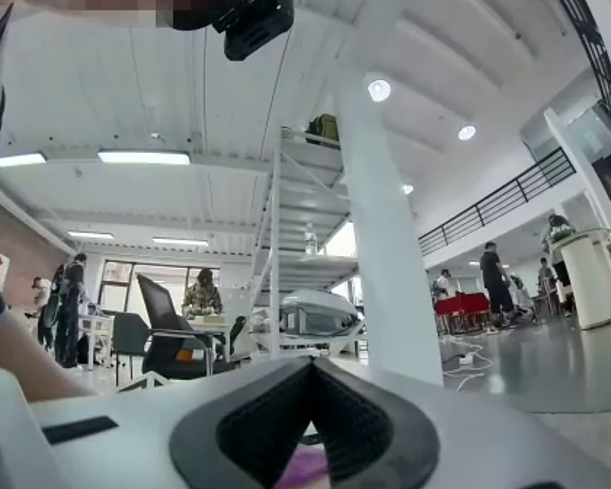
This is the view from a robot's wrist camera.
(1) Please compare the surface at (426, 242) and the surface at (122, 256) and say which is nearer to the camera.
Solution: The surface at (122, 256)
(2) Please compare the surface at (227, 200) and the surface at (165, 310) and say which is nearer to the camera.
Solution: The surface at (165, 310)
(3) Please compare the surface at (176, 134) and the surface at (461, 358) and say which is nearer to the camera.
Solution: The surface at (461, 358)
(4) The surface at (234, 82) from the surface at (176, 134), distance in m?
Solution: 1.04 meters
(5) Quick one: depth of the surface at (234, 82) in m?
Solution: 1.87 meters
(6) In the actual world, the surface at (227, 200) is how far from the surface at (461, 358) in m?
Solution: 3.86 meters
